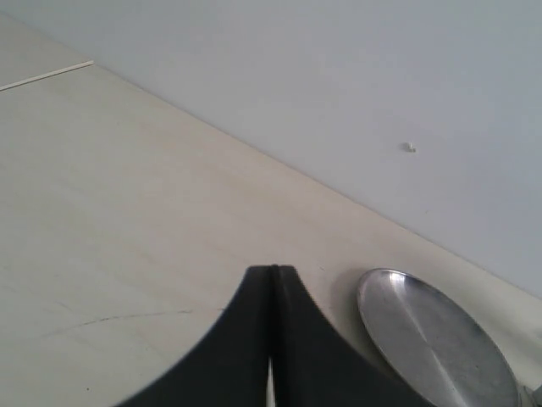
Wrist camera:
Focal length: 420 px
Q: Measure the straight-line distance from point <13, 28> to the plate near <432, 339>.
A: 73.7 cm
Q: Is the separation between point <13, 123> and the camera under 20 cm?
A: No
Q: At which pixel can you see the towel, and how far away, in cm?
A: I'd need a view that shows the towel, and this one doesn't.
